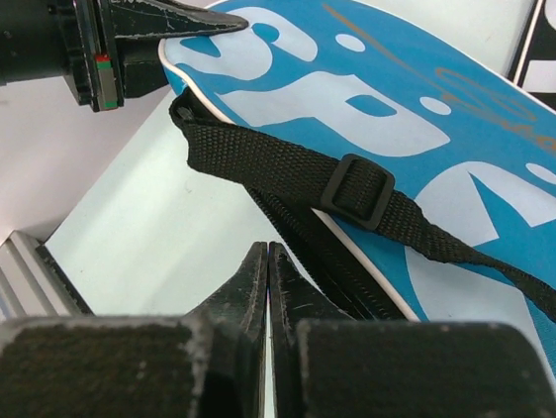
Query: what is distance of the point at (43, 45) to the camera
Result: 197 millimetres
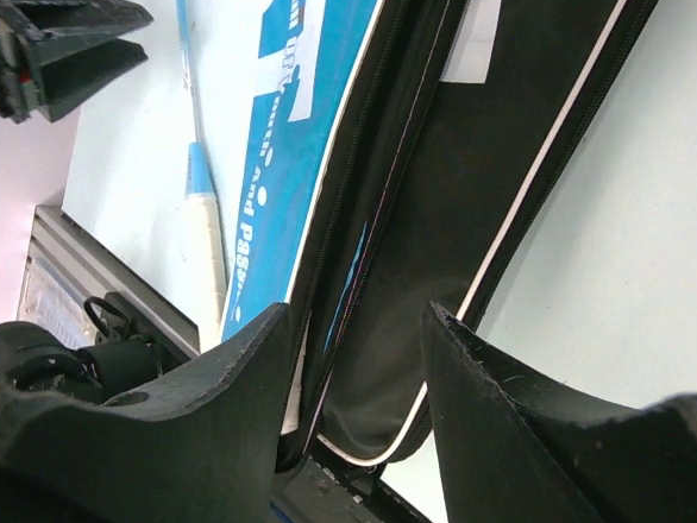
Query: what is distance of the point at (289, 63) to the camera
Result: 285 millimetres
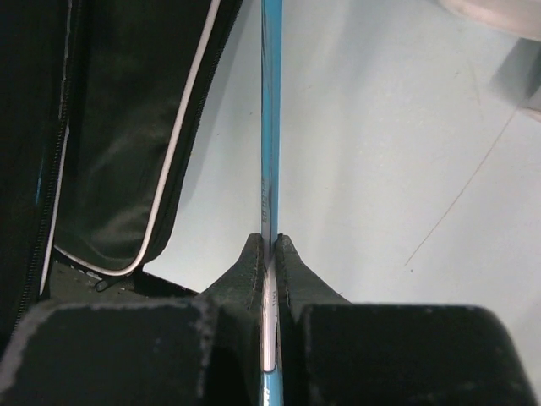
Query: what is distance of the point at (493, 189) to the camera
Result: 202 millimetres
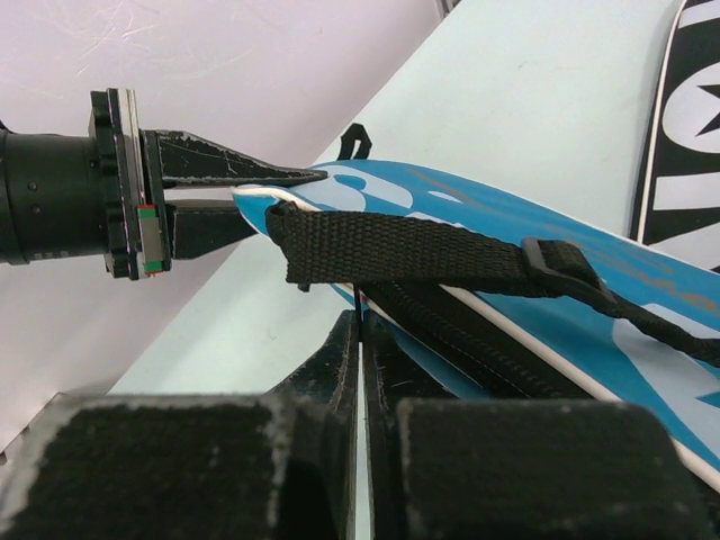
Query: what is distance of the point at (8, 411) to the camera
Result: 428 millimetres
